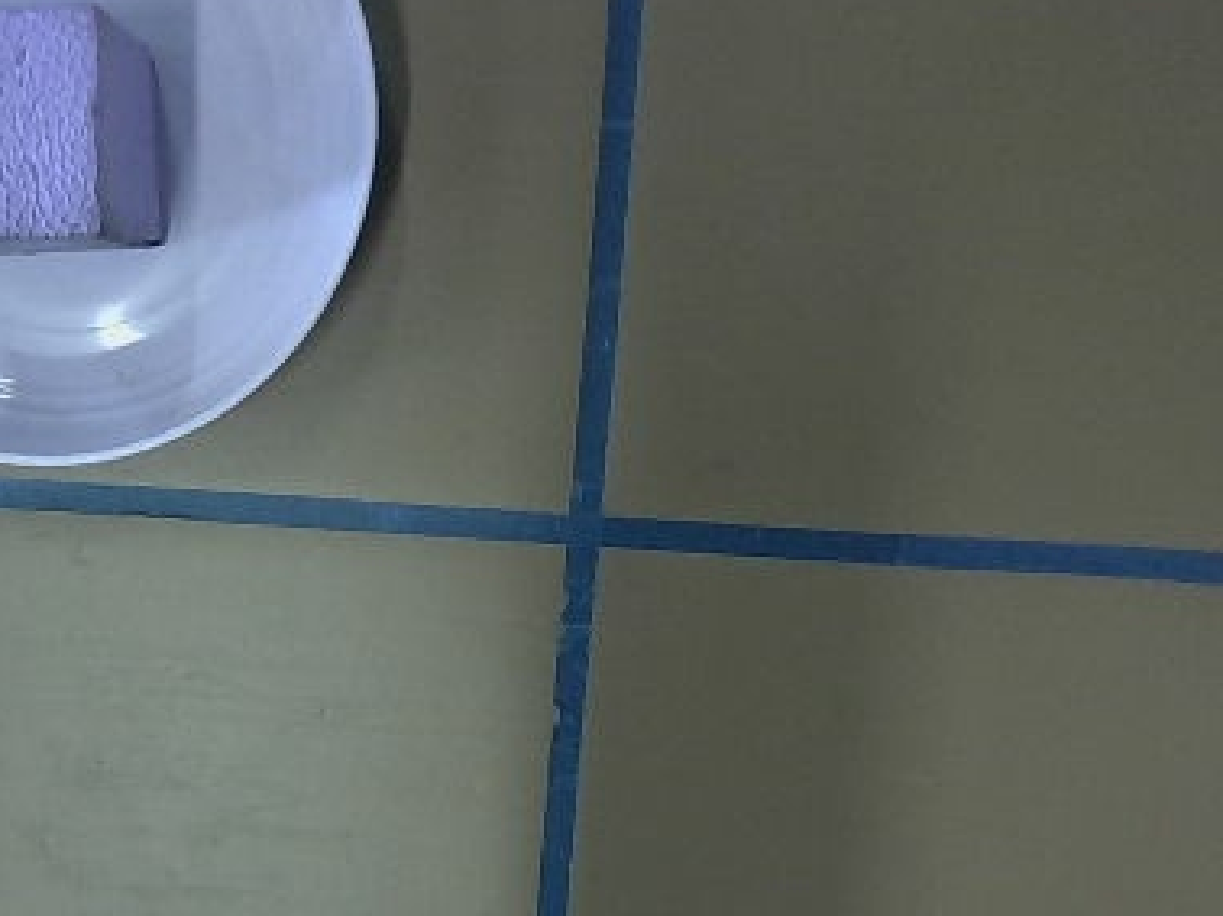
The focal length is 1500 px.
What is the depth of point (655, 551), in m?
0.466
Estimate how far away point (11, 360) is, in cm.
46.1
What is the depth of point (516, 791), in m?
0.482
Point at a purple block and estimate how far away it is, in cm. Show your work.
Pixel: (21, 108)
Edges: (13, 11), (26, 250)
Span in the image = sqrt((26 - 13)**2 + (250 - 11)**2) = 239 px
True span ~ 6.0 cm
Distance = focal length * true span / span in the image = 1500 * 6.0 / 239 = 37.7 cm
